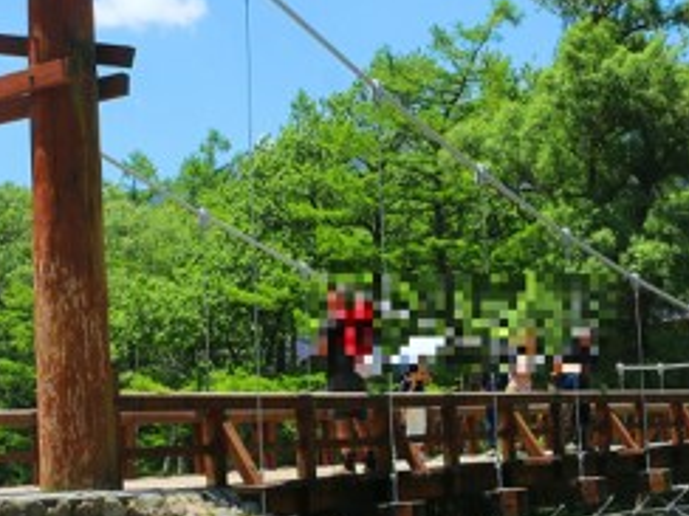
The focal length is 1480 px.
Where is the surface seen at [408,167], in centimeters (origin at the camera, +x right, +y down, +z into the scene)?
(117, -165, 2699)

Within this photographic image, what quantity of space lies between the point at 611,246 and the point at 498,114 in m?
3.89

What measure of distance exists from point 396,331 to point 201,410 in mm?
5342

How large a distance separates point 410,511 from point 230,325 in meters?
17.0

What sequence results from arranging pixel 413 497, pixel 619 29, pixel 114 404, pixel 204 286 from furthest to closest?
pixel 619 29, pixel 204 286, pixel 413 497, pixel 114 404

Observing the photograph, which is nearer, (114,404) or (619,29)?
(114,404)

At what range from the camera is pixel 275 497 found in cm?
891

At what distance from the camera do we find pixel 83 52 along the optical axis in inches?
318

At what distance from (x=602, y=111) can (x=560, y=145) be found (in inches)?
38.9

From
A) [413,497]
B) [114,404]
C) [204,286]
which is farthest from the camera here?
[204,286]

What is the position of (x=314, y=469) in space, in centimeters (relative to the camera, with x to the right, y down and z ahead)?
(-17, 128, 915)

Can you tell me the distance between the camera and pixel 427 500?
10421 mm

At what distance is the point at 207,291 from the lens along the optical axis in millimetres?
25226

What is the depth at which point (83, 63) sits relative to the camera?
8054 millimetres

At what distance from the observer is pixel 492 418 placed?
426 inches

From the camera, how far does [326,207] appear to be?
2739cm

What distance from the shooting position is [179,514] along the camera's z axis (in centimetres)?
782

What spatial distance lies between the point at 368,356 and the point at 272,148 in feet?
60.4

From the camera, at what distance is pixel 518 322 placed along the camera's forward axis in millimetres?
14463

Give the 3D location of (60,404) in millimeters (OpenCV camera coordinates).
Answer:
(-1450, 747, 7828)

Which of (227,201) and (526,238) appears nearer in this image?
(526,238)

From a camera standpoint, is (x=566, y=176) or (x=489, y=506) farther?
(x=566, y=176)

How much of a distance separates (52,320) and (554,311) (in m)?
8.00
